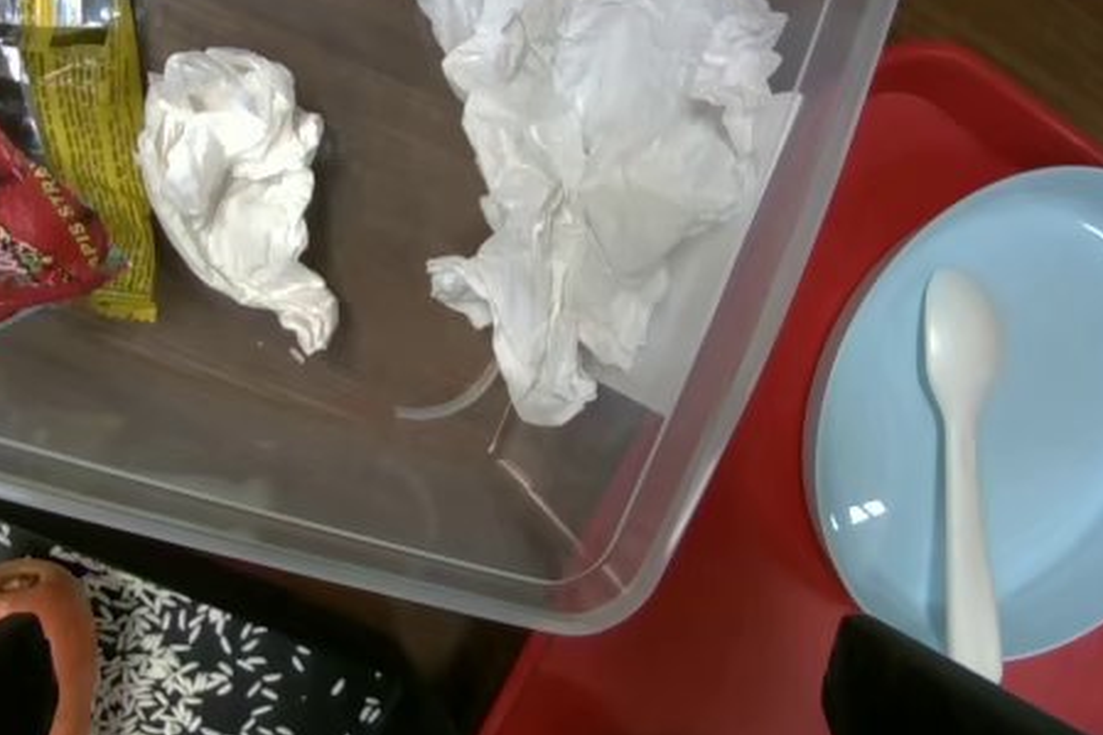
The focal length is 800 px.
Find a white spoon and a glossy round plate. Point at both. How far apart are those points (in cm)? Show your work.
White spoon: at (961, 318), depth ≈ 28.8 cm
Glossy round plate: at (1096, 264), depth ≈ 30.1 cm
Offset across the image ≈ 6.4 cm
Depth offset = 30.1 - 28.8 = 1.3 cm
Distance = √(offset across the image² + depth offset²) = √(6.4² + 1.3²) = 6.5 cm
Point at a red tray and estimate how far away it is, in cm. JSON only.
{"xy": [654, 716], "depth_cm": 30.2}
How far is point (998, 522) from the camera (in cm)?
31.4
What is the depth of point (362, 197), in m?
0.25
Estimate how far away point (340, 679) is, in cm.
27.3
